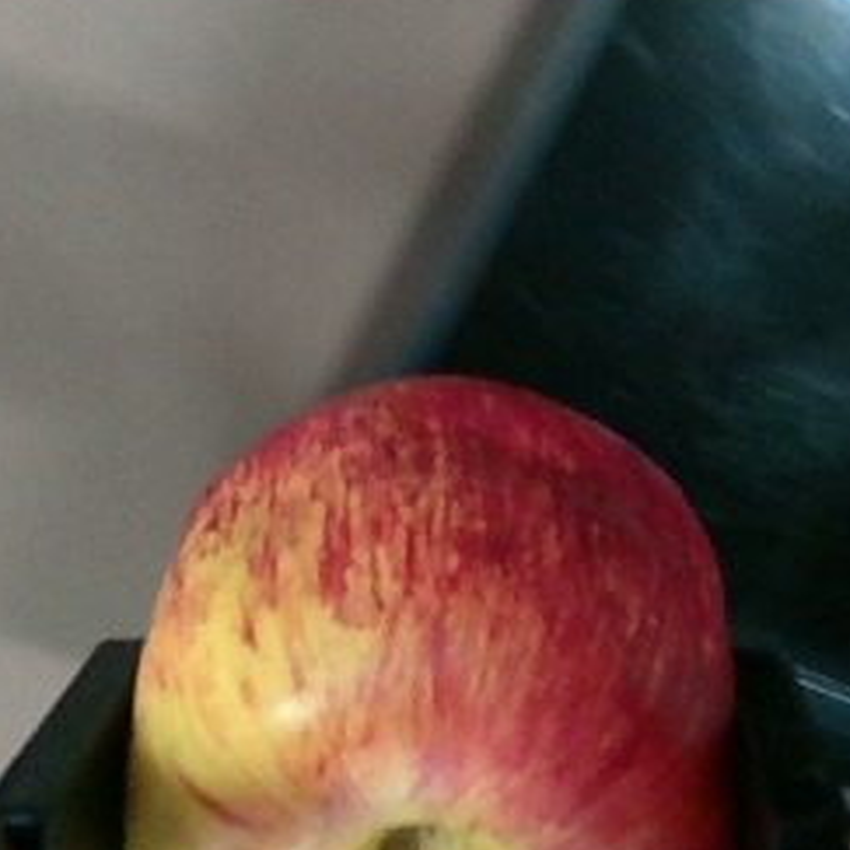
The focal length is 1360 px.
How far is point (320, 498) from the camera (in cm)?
14.2
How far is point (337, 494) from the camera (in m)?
0.142
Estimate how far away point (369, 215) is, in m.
0.312
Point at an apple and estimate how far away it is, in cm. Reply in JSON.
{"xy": [435, 736], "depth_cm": 12.8}
